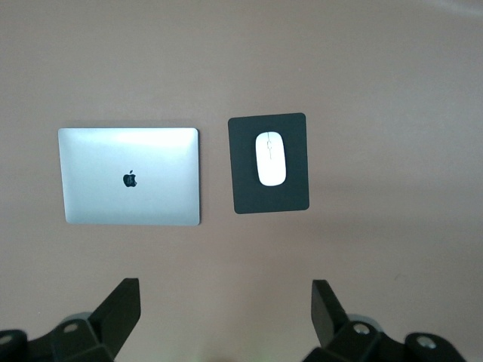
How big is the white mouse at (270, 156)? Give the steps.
True size ≈ 11.1 cm
Opposite edges: (268, 132), (273, 185)
Apparent size = √((273 - 268)² + (185 - 132)²) = 53 px
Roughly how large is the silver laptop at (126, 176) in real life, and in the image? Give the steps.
True size ≈ 30.4 cm
Opposite edges: (62, 176), (198, 176)
Apparent size = 198 - 62 = 136 px
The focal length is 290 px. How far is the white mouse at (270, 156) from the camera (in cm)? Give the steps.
Depth = focal length · true size / apparent size = 290 · 11.1 / 53 = 60.7 cm
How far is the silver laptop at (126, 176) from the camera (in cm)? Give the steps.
Depth = focal length · true size / apparent size = 290 · 30.4 / 136 = 64.8 cm
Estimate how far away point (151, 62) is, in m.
0.607
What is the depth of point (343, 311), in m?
0.119
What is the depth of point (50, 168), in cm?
64.4
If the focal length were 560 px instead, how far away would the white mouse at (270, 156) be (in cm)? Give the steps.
Depth = focal length · true size / apparent size = 560 · 11.1 / 53 = 117.3 cm
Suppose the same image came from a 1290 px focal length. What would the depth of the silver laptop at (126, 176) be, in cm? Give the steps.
Depth = focal length · true size / apparent size = 1290 · 30.4 / 136 = 288.4 cm
